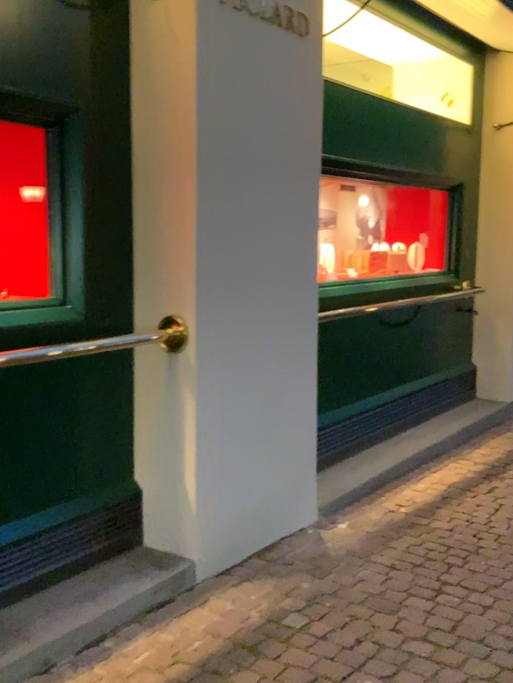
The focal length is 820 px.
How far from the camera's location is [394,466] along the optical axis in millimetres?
4843

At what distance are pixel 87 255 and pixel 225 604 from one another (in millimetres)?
1399

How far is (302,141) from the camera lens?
3546 millimetres

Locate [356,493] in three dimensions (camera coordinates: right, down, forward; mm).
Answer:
(528, 808, 4383)

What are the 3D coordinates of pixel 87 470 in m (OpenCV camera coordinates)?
(-0.65, 0.49, 3.10)

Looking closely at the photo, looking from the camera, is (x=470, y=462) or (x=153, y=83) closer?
(x=153, y=83)

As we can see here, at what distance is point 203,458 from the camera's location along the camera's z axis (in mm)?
3219

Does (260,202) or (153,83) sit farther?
(260,202)

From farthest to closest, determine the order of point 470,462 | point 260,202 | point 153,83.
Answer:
point 470,462 > point 260,202 > point 153,83

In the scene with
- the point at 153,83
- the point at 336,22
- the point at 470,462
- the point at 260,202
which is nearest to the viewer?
the point at 153,83

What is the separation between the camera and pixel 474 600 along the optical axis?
10.5 ft

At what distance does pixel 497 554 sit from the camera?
145 inches

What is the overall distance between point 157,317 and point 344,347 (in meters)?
1.92

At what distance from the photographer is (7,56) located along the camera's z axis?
2599 millimetres

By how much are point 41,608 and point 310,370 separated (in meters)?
1.62

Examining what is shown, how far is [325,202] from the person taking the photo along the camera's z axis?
15.4 ft

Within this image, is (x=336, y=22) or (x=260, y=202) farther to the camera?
(x=336, y=22)

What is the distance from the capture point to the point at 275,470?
12.1 ft

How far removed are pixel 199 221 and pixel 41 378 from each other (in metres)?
0.83

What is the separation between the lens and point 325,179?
4.61 metres

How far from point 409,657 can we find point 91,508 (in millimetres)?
1256

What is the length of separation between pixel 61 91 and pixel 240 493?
5.83ft

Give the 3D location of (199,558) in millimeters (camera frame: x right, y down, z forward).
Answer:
(-229, 864, 3249)
